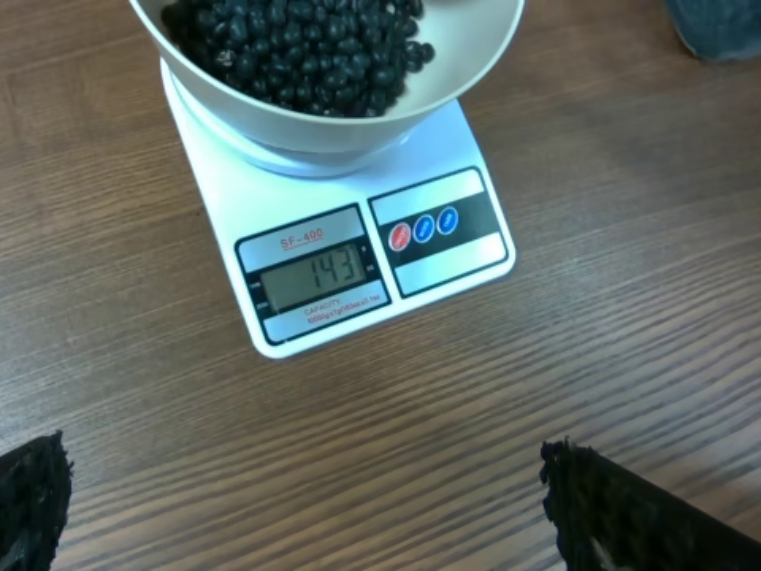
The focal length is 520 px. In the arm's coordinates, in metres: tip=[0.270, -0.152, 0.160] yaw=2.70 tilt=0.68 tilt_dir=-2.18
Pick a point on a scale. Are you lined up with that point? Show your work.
Scale: at (446, 262)
Going straight down, the gripper lands at: (272, 424)
Error right in the picture ≈ 0.090 m
Error up in the picture ≈ 0.084 m
Picture right, in the arm's axes = (cos(yaw), sin(yaw)) = (cos(2.70), sin(2.70)) = (-0.904, 0.427)
Picture up, in the arm's axes = (-sin(yaw), cos(yaw)) = (-0.427, -0.904)
Move = error right · picture right + error up · picture up = 0.090 · (-0.904, 0.427) + 0.084 · (-0.427, -0.904) = (-0.117, -0.038) m
Goal = tip + move = (0.270, -0.152) + (-0.117, -0.038) = (0.153, -0.190) m
Length of the move = √((-0.117)² + (-0.038)²) = 0.123 m
Lined up (within 0.02 m)? 0.123 ≥ 0.02, so no
